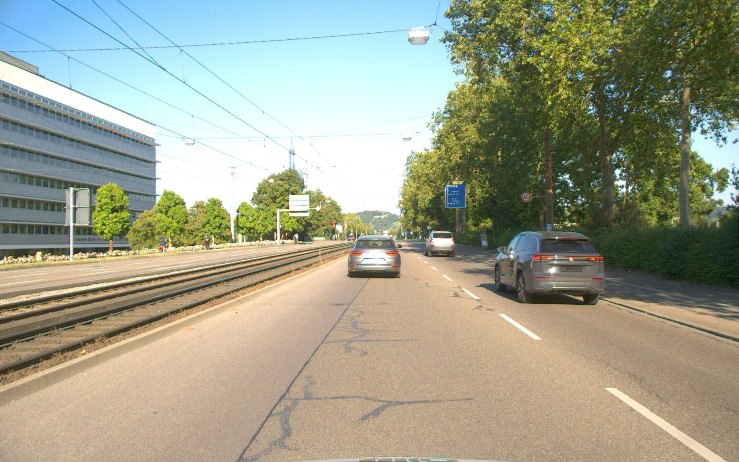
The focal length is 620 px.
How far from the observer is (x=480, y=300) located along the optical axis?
591 inches

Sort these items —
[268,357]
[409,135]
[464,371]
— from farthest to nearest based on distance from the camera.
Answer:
[409,135], [268,357], [464,371]

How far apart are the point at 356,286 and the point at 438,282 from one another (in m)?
3.50

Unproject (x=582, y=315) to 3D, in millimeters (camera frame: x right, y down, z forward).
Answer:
(4127, 1686, 12407)

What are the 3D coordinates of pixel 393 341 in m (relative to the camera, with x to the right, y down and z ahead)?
(0.26, 1.55, 8.85)

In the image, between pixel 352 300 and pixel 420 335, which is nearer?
pixel 420 335

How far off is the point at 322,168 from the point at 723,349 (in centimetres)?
3178

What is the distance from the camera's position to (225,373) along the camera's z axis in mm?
6676

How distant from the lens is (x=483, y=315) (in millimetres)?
12022

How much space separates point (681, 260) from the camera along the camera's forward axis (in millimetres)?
20269

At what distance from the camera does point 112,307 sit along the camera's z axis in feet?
49.6

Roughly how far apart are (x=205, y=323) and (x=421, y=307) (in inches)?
185

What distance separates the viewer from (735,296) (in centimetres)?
1535

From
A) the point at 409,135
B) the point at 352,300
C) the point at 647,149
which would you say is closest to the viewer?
the point at 352,300

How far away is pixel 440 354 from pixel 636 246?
1850cm

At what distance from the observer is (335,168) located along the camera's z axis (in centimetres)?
3925

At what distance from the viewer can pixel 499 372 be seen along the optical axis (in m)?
6.92

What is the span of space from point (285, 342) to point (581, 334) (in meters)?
4.75

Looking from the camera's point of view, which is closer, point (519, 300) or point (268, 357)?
point (268, 357)

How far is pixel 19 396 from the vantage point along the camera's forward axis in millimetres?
5504

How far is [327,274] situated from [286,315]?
473 inches

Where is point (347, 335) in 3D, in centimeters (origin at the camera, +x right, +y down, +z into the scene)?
(-43, 156, 946)

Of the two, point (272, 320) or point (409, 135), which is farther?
point (409, 135)
